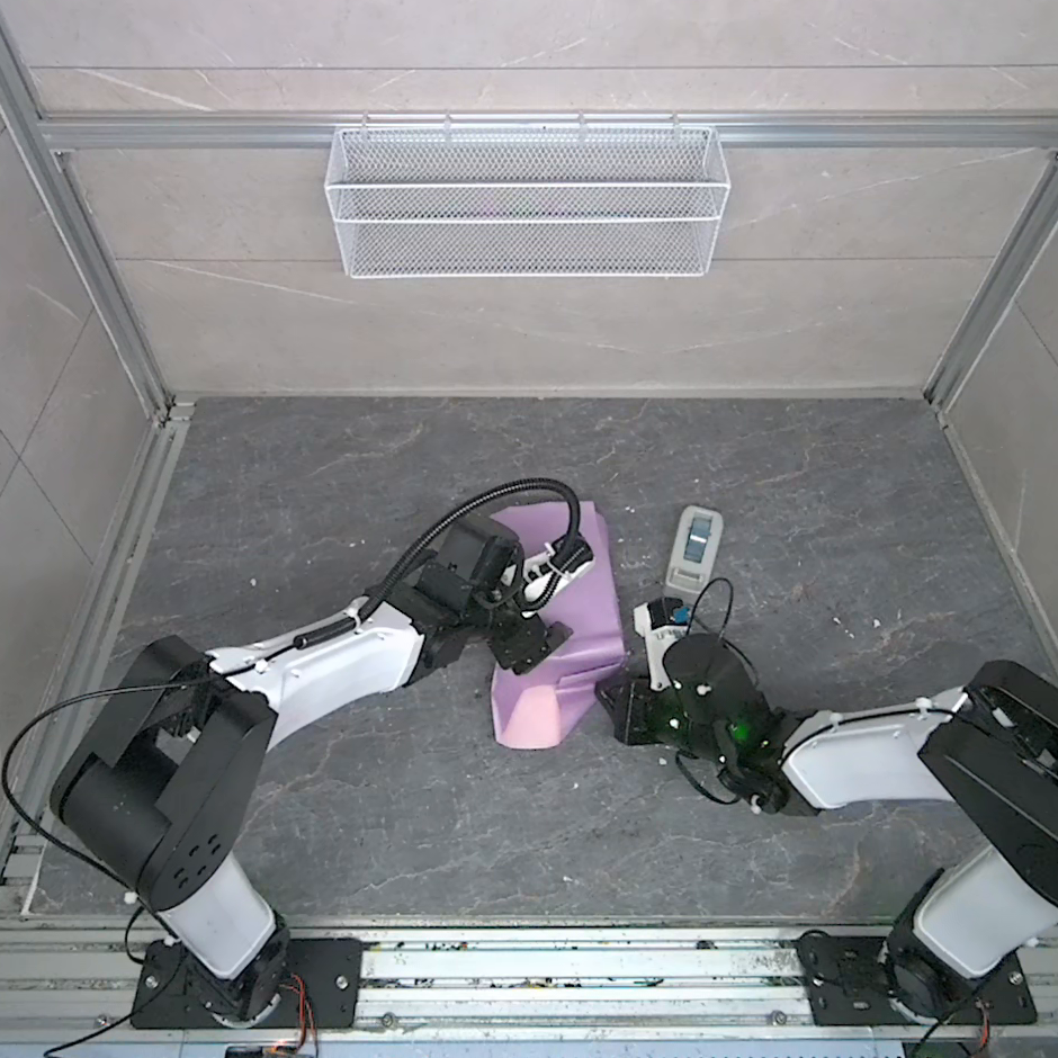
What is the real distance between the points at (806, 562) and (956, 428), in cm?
41.2
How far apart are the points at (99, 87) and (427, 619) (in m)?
0.716
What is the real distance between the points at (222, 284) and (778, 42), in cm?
74.7
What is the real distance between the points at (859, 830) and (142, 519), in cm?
95.4
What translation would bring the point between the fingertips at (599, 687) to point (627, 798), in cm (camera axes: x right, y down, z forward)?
2.4, 10.2, -5.6
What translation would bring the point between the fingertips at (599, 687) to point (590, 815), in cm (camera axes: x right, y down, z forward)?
-1.6, 11.5, -6.7
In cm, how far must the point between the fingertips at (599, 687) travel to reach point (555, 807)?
13.6
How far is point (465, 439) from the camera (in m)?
1.189
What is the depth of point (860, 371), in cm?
123.6
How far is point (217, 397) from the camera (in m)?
1.235
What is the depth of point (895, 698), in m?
0.932
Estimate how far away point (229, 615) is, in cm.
100.2
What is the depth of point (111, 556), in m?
1.112
